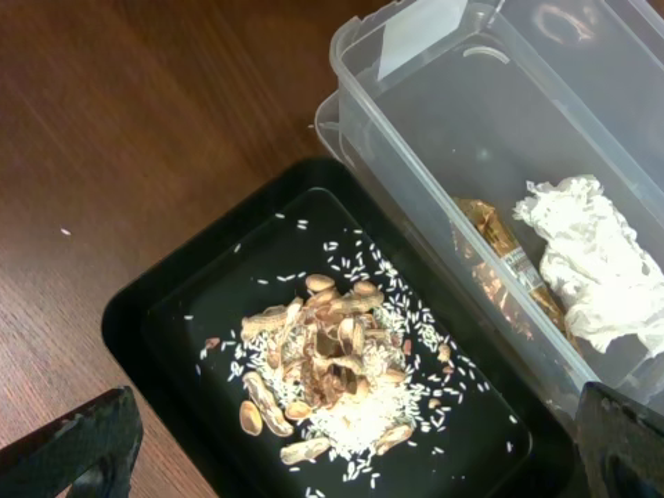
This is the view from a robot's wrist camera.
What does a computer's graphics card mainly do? It mainly processes and produces the images shown on the screen.
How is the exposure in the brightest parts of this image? Overexposed, with washed-out highlights.
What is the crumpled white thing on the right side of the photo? It looks like a crumpled piece of tissue or thin paper.
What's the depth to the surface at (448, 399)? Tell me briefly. Depth: 31.2 cm.
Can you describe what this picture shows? A black tray holding peanut shells and grains of rice sits on a dark wooden table beside a clear plastic container with a gold wrapper and crumpled white paper in it, with dark gripper fingers at the lower corners.
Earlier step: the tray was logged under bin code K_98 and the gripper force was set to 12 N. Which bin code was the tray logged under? The tray was logged under bin code K_98.
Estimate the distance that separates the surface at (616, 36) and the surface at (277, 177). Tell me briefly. Just about 25.4 cm.
